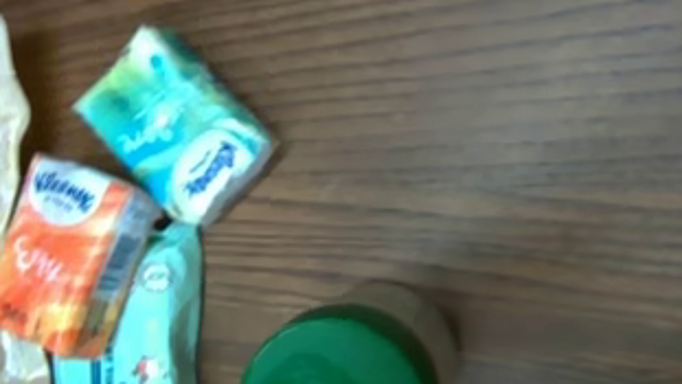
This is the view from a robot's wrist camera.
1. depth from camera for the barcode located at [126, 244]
~29.5 centimetres
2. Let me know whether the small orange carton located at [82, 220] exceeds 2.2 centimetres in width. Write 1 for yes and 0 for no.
1
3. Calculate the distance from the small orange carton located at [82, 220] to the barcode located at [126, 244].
~1.9 centimetres
